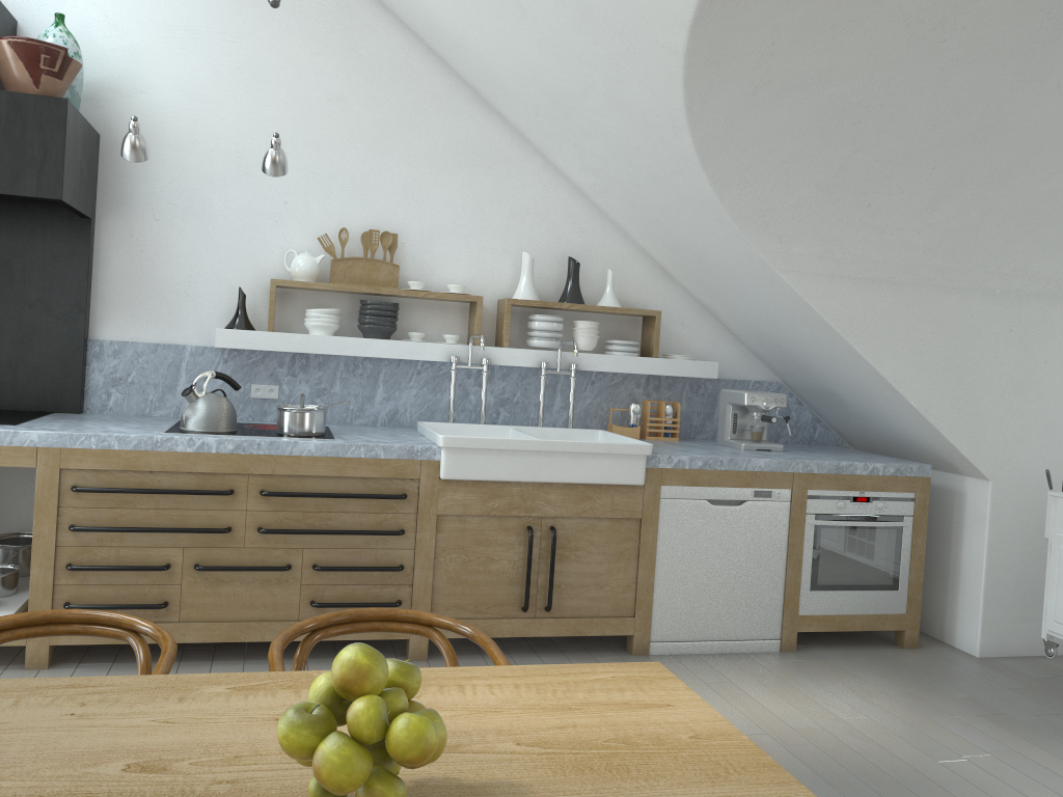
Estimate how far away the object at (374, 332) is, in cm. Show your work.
Endpoints: (358, 328), (395, 331)
Real span: about 19.7 cm
Apparent span = sqrt((395 - 358)^2 + (331 - 328)^2) = 37 px
Focal length: about 920 px
Distance from the camera = focal length * real span / apparent span = 920 * 19.7 / 37 = 489.8 cm
